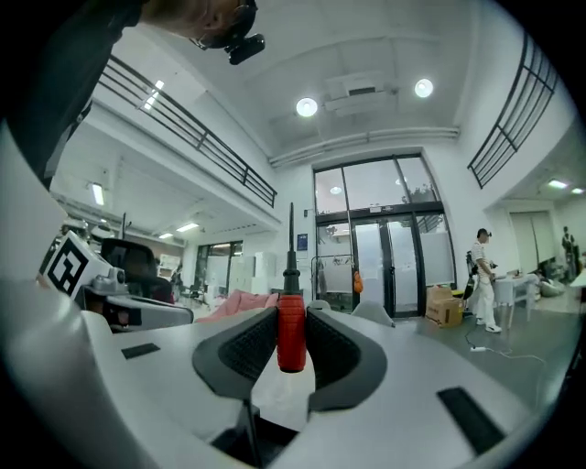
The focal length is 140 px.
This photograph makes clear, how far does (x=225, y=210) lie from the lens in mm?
2991

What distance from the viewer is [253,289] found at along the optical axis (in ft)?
11.302

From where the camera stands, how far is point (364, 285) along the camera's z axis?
3040 mm

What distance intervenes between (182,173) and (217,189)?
0.693m

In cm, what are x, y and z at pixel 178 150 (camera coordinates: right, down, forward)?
(-175.7, -136.5, 152.8)

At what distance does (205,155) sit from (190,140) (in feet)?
1.504

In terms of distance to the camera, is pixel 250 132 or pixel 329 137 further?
pixel 329 137

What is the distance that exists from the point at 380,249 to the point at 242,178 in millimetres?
3785

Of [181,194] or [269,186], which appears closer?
[181,194]

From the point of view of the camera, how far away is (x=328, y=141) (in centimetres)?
349.0

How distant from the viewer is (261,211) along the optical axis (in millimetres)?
3431

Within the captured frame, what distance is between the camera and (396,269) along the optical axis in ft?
9.212

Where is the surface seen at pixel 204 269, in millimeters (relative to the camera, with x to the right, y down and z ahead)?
(-3724, 1247, 5183)

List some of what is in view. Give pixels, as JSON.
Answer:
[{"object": "red handle", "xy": [292, 330]}]

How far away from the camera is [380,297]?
2829 mm

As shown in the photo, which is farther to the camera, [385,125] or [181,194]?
[385,125]

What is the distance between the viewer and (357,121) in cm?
318.7

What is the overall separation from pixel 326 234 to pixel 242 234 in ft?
9.201
